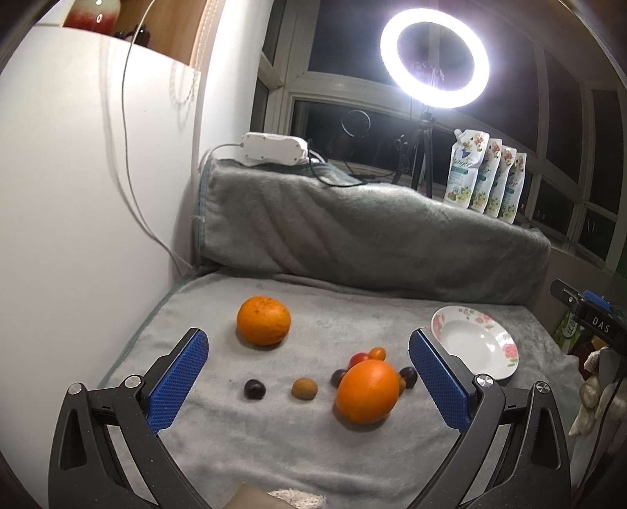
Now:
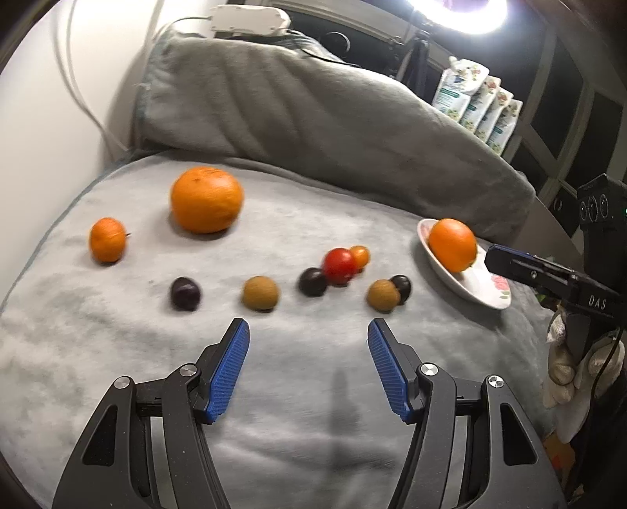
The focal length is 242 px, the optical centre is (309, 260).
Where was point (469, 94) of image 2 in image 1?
[476, 166]
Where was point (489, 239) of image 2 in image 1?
[512, 303]
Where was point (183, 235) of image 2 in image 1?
[249, 346]
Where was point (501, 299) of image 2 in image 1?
[508, 368]
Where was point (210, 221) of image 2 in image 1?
[268, 339]
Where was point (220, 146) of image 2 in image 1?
[269, 266]
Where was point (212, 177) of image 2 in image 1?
[267, 308]
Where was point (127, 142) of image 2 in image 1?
[190, 259]
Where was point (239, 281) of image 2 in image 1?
[290, 379]
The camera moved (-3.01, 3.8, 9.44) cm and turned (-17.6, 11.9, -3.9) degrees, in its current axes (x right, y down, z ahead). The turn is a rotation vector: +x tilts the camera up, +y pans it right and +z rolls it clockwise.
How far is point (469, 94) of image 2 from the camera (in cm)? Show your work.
In image 1: (476, 166)
Lens distortion: too large to triangulate
Estimated depth ≈ 38.5 cm
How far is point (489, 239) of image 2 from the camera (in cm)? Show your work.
In image 1: (512, 303)
Lens distortion: too large to triangulate
Estimated depth ≈ 47.0 cm
